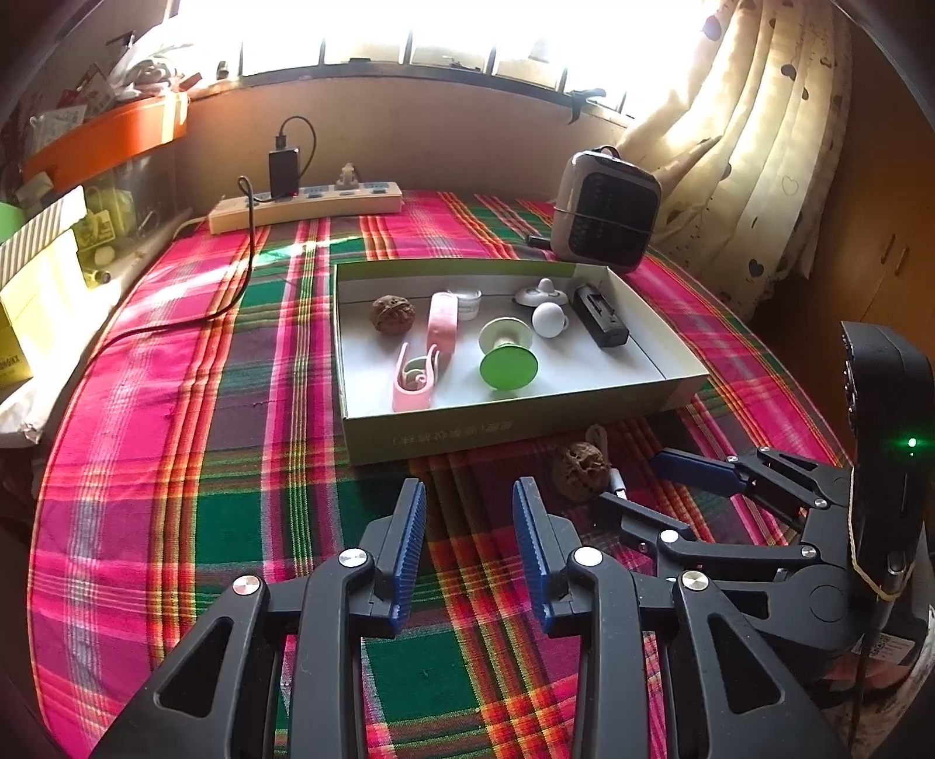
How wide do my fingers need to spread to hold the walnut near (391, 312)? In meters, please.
0.029m

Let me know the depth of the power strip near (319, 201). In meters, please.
0.363m

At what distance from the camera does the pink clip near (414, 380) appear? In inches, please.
7.7in

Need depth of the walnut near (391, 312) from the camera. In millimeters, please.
217mm

